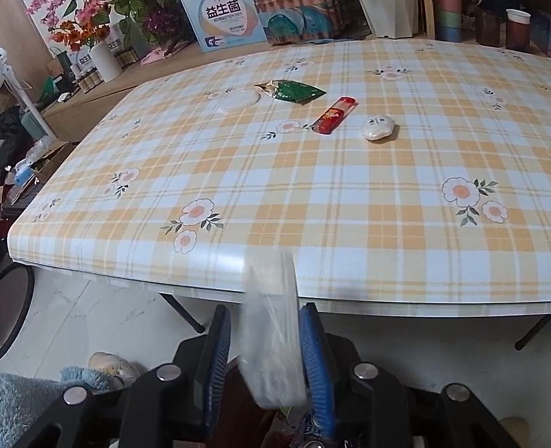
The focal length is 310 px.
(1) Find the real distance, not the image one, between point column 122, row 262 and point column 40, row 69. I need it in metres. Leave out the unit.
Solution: 2.118
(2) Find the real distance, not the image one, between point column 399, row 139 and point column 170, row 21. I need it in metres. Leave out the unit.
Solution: 1.138
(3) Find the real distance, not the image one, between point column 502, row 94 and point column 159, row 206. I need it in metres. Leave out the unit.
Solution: 0.517
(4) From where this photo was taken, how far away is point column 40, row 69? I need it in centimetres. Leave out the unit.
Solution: 144.8
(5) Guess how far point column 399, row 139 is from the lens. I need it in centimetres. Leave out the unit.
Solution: 32.2
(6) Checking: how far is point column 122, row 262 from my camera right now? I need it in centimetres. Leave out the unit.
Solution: 31.7
